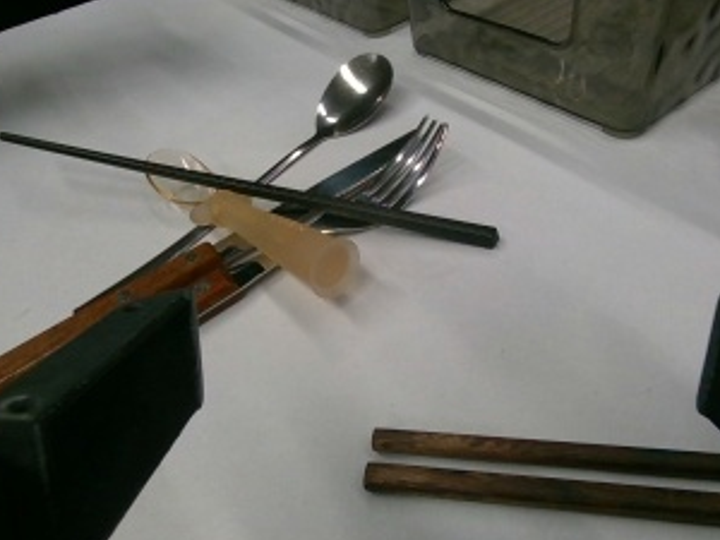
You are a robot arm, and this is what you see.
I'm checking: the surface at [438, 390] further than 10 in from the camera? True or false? False.
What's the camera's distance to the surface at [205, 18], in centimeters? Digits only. 41.0
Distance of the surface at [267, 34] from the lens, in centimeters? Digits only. 36.5
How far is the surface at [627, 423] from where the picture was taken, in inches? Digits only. 5.3
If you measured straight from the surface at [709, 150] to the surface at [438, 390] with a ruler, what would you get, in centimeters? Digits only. 15.1
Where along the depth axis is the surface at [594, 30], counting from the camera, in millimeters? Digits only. 197
